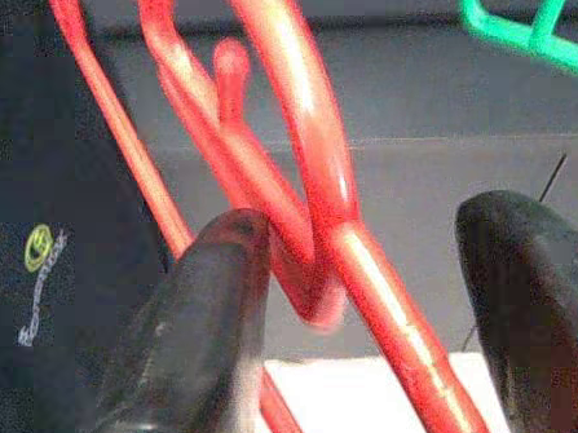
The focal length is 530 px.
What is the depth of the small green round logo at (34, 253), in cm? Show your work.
Actual size ≈ 2.5 cm
Edge pixels: (27, 269), (48, 226)
Apparent size = √((48 - 27)² + (269 - 226)²) = 48 px
Distance from the camera = focal length × actual size / apparent size = 530 × 2.5 / 48 = 27.6 cm
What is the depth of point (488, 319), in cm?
8.6
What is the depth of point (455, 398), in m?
0.07
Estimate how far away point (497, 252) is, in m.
0.08
